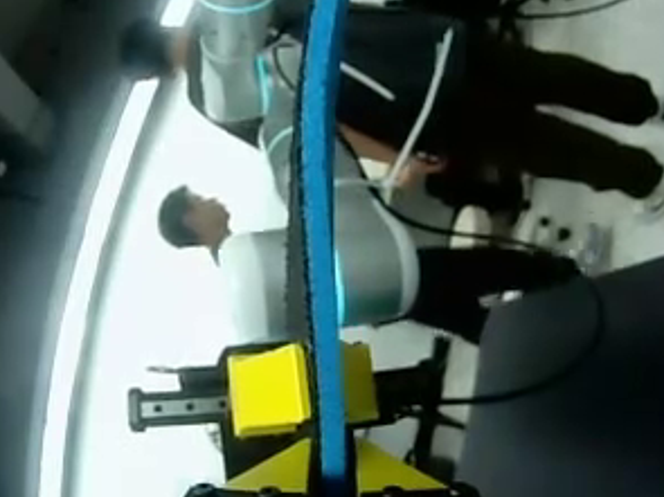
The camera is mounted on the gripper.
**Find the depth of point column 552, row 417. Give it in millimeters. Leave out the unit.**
558

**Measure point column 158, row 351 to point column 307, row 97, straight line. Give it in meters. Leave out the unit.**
3.171

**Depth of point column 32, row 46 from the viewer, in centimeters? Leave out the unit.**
271.7

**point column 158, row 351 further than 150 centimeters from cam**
Yes

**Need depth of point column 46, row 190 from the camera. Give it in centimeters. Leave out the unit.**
280.8

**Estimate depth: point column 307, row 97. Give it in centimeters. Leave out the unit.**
9.6

